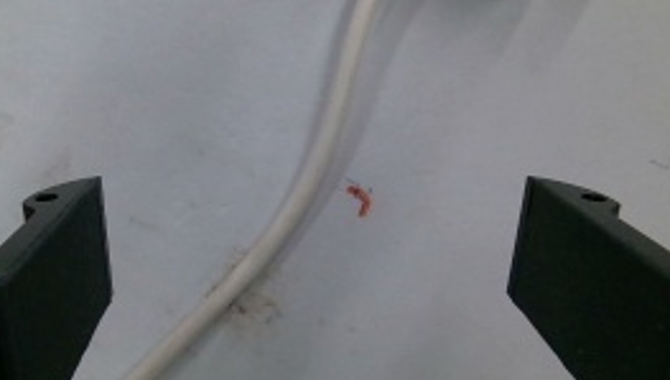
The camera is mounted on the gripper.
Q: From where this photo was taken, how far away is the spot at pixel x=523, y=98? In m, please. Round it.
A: I'd estimate 0.20m.
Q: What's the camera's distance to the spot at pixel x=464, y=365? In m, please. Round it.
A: Maybe 0.20m.
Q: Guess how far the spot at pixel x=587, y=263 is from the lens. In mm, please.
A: It's roughly 94mm from the lens.
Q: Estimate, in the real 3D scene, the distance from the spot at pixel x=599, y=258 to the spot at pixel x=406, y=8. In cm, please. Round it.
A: Somewhere around 13cm.
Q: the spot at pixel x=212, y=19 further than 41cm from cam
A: No.
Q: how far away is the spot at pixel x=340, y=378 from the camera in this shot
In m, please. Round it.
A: It's about 0.19m away.
